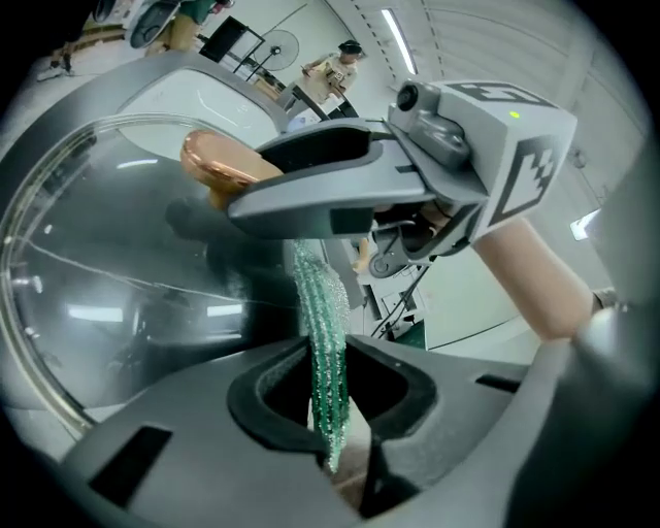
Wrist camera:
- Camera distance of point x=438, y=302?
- 7.0 feet
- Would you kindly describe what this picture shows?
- A fisheye view shows a hand-held grey gripper with marker patterns holding a shiny copper-coloured piece by a large transparent lid, while a glittery green item hangs by the nearer gripper and a person stands in the background of a bright room.
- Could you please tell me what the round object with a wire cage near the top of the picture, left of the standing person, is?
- It is an electric fan.
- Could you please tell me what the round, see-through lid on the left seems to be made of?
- Clear glass or plastic, with a rim
